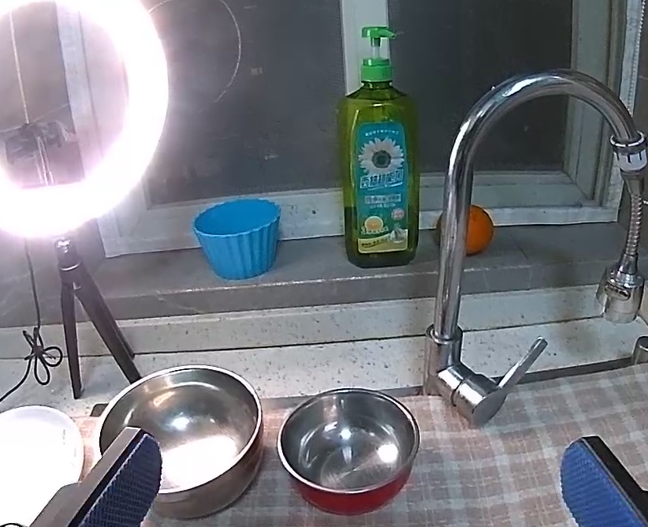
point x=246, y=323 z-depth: 59.7 cm
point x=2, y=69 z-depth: 44.3 cm
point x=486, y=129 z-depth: 34.2 cm
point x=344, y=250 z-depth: 64.2 cm
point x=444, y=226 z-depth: 39.4 cm
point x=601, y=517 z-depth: 7.9 cm
